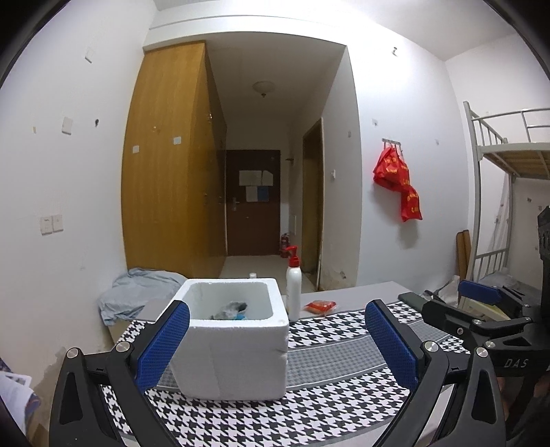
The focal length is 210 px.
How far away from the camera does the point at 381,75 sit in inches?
51.14

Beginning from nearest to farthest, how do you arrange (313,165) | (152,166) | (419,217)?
(152,166) → (419,217) → (313,165)

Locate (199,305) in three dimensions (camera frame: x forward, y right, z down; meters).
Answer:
(0.383, -0.152, 0.131)

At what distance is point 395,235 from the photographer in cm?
155.3

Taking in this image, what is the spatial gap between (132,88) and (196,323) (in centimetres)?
196.9

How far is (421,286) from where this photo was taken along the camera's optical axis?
1698 millimetres

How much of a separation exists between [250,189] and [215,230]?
1444 millimetres

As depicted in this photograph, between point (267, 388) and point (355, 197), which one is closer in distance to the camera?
point (267, 388)

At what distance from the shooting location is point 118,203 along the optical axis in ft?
4.188

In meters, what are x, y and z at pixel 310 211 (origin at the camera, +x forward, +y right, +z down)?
(2.997, 0.485, -0.398)

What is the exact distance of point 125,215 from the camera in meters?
1.334

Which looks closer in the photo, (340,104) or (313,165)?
(340,104)

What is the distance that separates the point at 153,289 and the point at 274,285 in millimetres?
1175

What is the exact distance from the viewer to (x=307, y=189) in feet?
9.673

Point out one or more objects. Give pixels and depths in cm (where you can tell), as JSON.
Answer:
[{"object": "bunk bed", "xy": [498, 193]}, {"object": "houndstooth cloth", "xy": [309, 409], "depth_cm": 25.2}, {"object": "light blue cloth", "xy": [138, 292], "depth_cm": 112.7}, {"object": "white foam box", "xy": [237, 347], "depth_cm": 24.6}, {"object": "small red packet", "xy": [320, 306], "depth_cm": 56.9}]

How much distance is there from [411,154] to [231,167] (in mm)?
3142

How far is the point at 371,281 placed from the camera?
5.216 feet

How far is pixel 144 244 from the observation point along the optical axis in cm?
140.0
